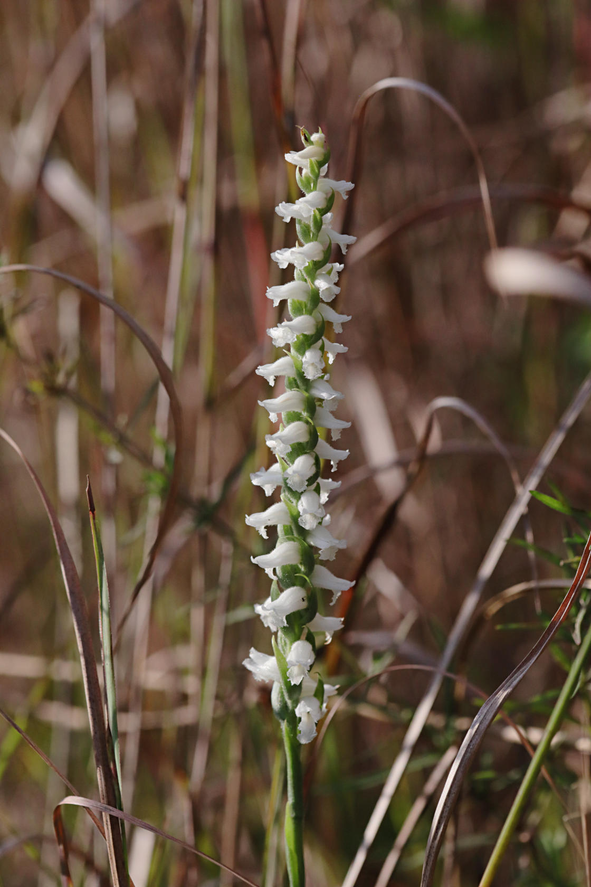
the spiral flower arrangement at x=301, y=453 overall length: 5 in
camera range to the white flower at x=281, y=606: 9 in
